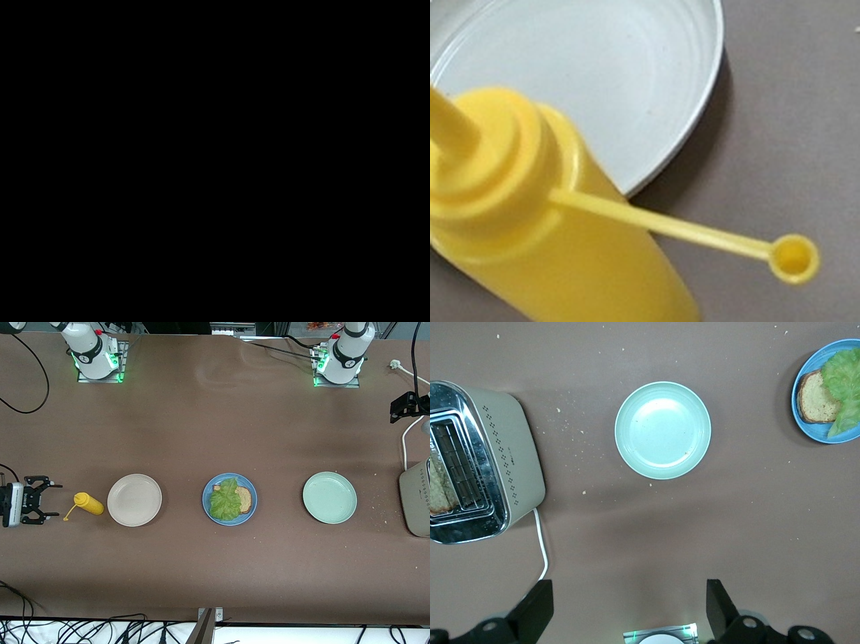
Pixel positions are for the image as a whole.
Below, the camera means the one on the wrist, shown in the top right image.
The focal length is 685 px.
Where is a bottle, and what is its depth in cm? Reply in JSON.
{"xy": [552, 245], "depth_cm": 16.7}
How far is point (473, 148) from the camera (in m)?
0.16
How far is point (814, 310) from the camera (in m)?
0.27
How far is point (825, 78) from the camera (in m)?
0.31
